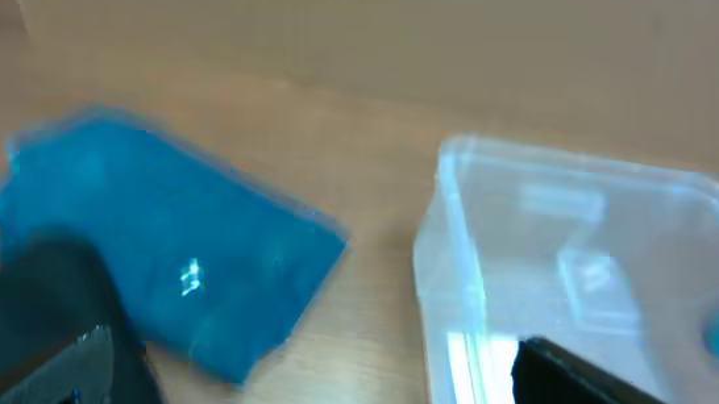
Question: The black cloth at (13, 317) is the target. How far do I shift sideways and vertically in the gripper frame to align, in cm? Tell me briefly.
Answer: Go 22.1 cm to the left and 14.1 cm down.

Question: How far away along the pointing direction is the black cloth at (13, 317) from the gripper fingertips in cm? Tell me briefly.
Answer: About 16.9 cm, forward only.

